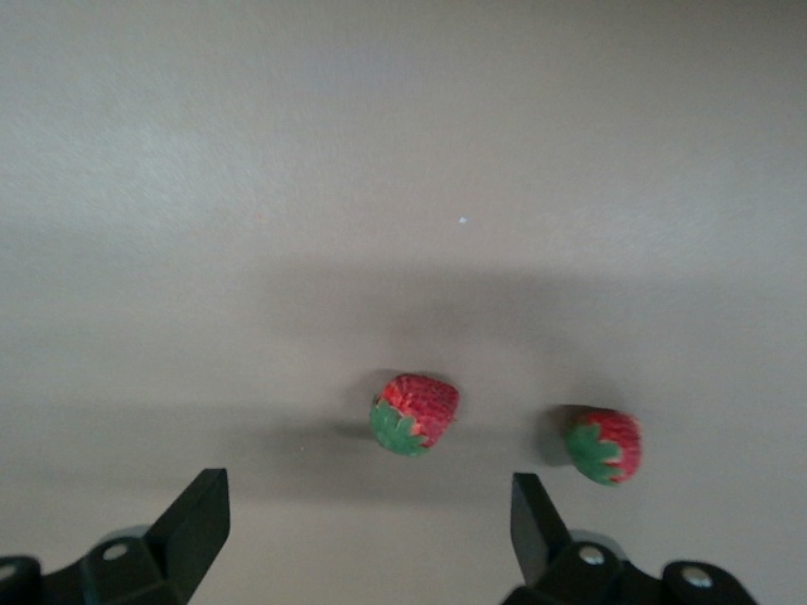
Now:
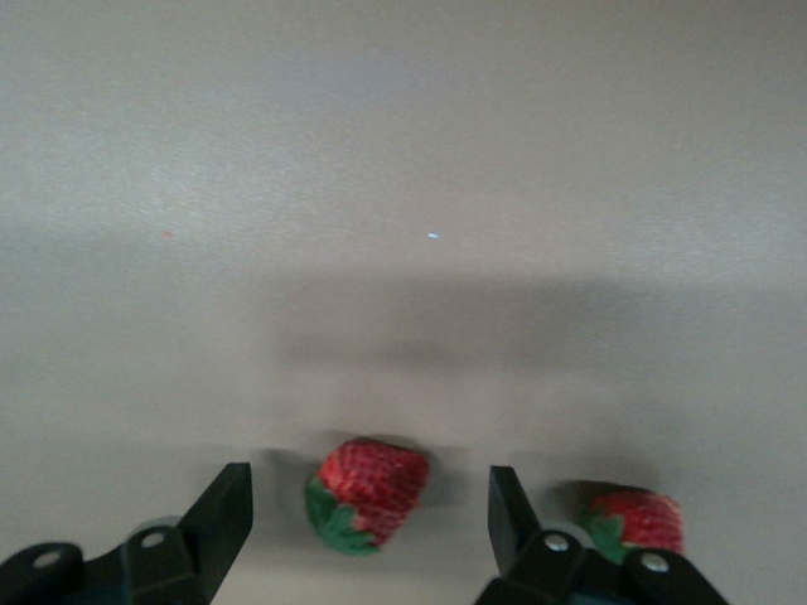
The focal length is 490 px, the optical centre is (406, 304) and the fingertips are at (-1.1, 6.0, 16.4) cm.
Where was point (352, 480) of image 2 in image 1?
[410, 399]
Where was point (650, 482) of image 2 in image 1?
[616, 405]
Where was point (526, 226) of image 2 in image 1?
[532, 213]
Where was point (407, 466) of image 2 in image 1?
[446, 392]
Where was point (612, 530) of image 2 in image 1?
[592, 432]
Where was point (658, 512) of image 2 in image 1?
[623, 420]
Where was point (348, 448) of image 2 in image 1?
[403, 378]
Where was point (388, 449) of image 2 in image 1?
[431, 379]
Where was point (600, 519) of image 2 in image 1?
[584, 428]
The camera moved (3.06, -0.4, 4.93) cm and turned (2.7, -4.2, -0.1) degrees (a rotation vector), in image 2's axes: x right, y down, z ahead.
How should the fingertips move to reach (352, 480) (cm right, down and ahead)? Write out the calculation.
Match in image 1: (410, 399)
Lens distortion: small
With the camera's turn undone = (410, 399) rotated by (-2.7, 4.2, 0.1) degrees = (446, 424)
Parallax in x = 446 - 352 = 94 px
Pixels from centre = 446 - 406 = 40 px
Depth = (focal length * move right - pixels from centre * move ahead) / parallax = (490 * 3.06 - 40 * 4.93) / 94 = (1499.4 - 197.2) / 94 = 1302.2 / 94 = 13.9 cm
Right of the camera = (x - centre x) * depth / focal length = (352 - 406) * 13.9 / 490 = -1.5 cm
Down from the camera = (y - centre y) * depth / focal length = (480 - 304) * 13.9 / 490 = 5.0 cm
From the fingertips = (right, down, depth) - fingertips = (-1.5, 5.0, 13.9) - (-1.1, 6.0, 16.4) = (-0.4, -1.0, -2.5) cm
Is that point where the fingertips would close? maybe
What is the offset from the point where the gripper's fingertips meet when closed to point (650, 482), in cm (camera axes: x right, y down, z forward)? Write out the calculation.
Match in image 1: (616, 405)
Lens distortion: small
With the camera's turn undone = (616, 405) rotated by (-2.7, 4.2, 0.1) degrees = (662, 434)
Parallax in y = 434 - 482 = -48 px
Pixels from centre = 434 - 304 = 130 px
Depth = (focal length * move down - pixels from centre * move ahead) / parallax = (490 * (-0.4) - 130 * 4.93) / (-48) = (-196 - 640.9) / (-48) = -836.9 / (-48) = 17.4 cm
Right of the camera = (x - centre x) * depth / focal length = (650 - 406) * 17.4 / 490 = 8.7 cm
Down from the camera = (y - centre y) * depth / focal length = (482 - 304) * 17.4 / 490 = 6.3 cm
From the fingertips = (right, down, depth) - fingertips = (8.7, 6.3, 17.4) - (-1.1, 6.0, 16.4) = (9.8, 0.3, 1.0) cm
Is that point where the fingertips would close? no
